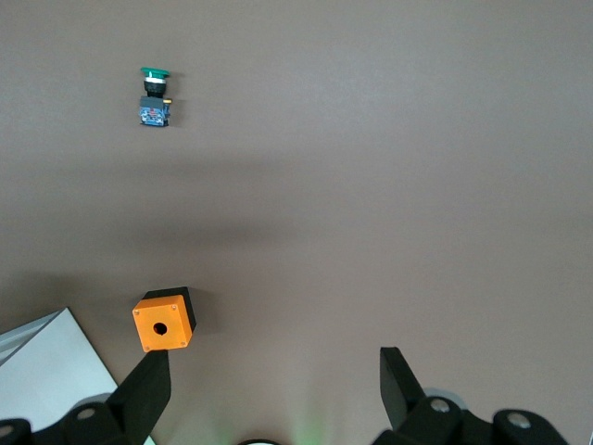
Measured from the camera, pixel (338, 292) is 63 cm away.
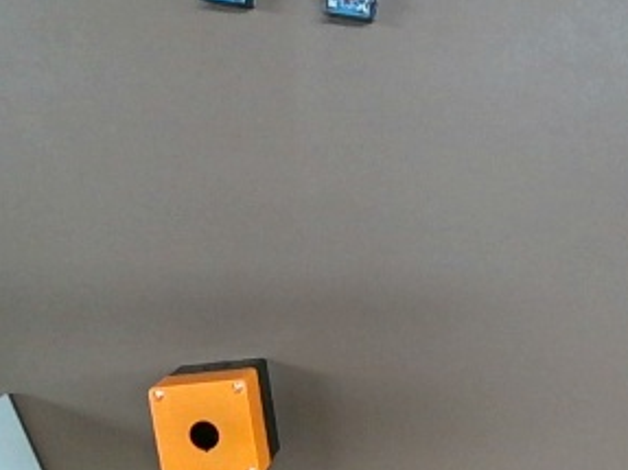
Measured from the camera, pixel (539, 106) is 62 cm away.
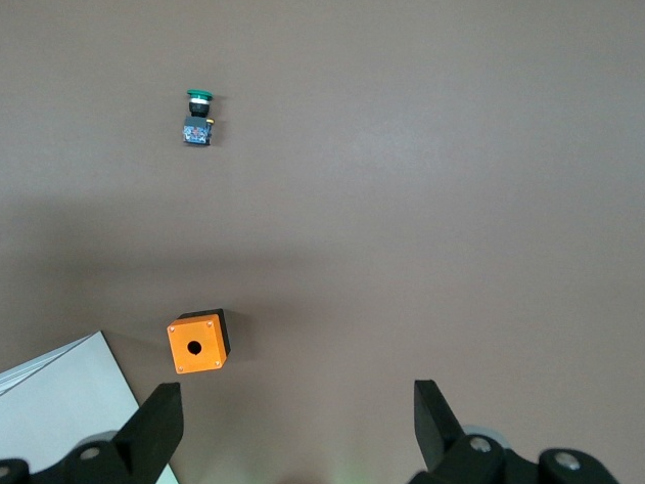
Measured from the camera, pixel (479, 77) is 61 cm away.
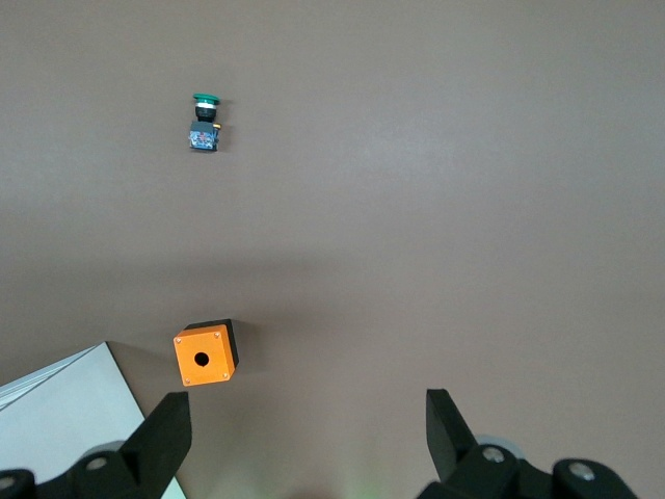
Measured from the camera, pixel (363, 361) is 67 cm away.
